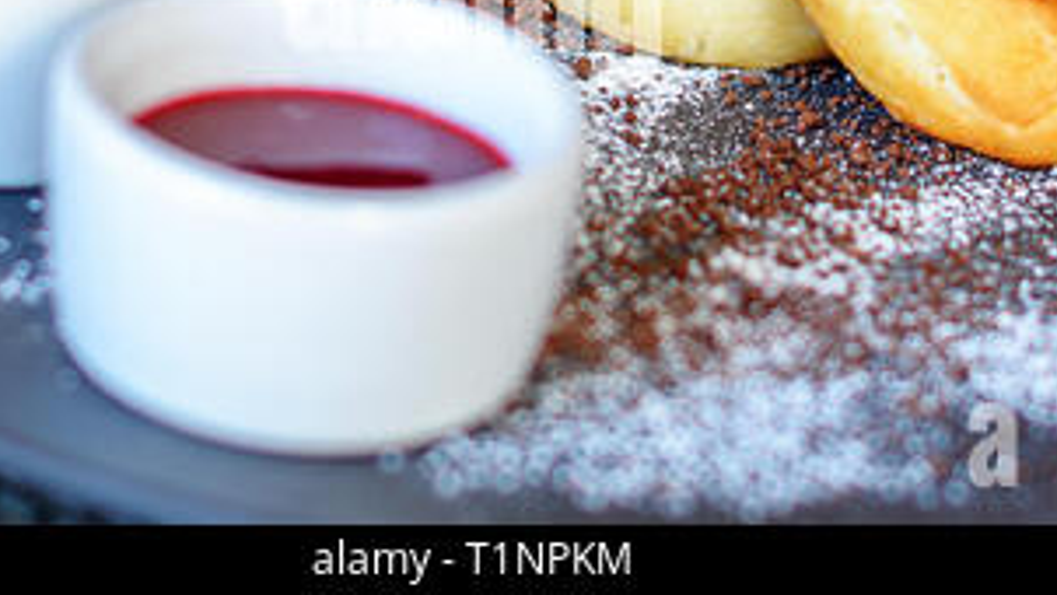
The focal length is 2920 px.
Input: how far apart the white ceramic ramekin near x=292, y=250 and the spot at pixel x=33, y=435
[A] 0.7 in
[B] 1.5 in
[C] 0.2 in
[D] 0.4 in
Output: B
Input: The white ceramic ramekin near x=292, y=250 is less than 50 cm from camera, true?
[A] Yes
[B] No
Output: A
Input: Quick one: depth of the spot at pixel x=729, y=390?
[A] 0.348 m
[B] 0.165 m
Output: A
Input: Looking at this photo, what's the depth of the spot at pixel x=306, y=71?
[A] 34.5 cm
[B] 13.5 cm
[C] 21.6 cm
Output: A
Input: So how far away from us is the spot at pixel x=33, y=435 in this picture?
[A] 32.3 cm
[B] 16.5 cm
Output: A
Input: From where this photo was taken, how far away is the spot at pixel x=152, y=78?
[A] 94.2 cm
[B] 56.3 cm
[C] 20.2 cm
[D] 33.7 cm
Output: D
